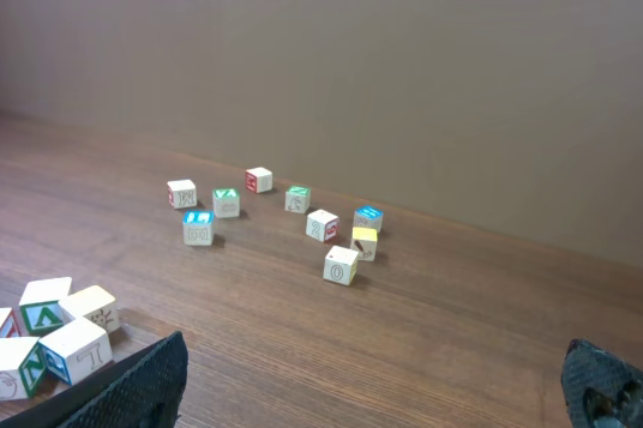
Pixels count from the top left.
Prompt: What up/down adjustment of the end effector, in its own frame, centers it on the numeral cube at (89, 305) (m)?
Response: down: 0.123

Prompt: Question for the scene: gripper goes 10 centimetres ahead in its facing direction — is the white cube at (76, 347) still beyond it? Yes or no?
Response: yes

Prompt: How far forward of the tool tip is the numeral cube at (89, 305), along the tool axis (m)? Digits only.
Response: 0.177

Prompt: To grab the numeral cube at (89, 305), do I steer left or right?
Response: left

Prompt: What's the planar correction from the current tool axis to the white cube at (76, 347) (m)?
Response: left: 0.212; down: 0.127

